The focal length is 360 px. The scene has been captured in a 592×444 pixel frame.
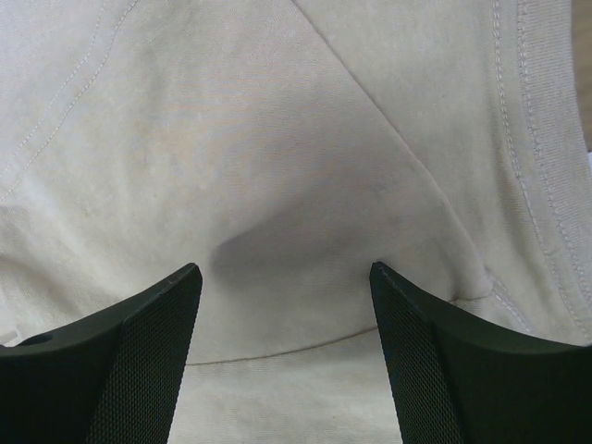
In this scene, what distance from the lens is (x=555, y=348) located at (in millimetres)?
64

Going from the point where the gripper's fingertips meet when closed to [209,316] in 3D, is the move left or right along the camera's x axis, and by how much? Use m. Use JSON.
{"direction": "left", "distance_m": 0.036}

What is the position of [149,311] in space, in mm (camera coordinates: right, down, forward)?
(-41, 24, 100)

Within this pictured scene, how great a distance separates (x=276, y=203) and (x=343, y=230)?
0.03 meters

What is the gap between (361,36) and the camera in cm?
12.8

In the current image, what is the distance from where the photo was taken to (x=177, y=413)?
19.2 cm

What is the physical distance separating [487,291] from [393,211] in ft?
0.17

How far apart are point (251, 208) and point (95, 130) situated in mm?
75

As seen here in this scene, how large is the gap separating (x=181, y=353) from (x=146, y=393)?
2.9 centimetres

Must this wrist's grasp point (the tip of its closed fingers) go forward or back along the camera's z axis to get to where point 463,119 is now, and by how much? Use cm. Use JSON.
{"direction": "back", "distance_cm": 1.9}

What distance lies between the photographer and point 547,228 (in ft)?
0.44

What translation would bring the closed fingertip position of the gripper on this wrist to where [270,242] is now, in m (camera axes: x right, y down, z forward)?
(-0.006, -0.012, 0.006)

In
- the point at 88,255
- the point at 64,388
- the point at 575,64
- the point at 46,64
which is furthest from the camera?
the point at 88,255

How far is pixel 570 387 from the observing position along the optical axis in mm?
45

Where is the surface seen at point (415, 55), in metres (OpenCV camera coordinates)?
(0.041, -0.059, 0.127)

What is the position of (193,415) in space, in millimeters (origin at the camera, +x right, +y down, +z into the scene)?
(-55, 101, 190)

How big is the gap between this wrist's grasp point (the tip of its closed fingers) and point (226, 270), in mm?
30

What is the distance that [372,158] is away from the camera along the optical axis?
0.455 ft

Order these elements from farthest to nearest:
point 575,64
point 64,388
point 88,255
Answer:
point 88,255 > point 575,64 > point 64,388

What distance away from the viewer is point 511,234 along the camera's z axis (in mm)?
138

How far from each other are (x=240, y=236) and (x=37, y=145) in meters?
0.10

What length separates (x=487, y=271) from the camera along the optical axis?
0.470ft

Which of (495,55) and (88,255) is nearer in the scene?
(495,55)

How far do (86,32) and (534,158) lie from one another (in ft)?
0.59

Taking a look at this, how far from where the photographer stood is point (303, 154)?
0.468 ft

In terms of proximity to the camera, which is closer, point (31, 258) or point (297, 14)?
point (297, 14)

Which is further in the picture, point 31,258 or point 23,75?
point 31,258
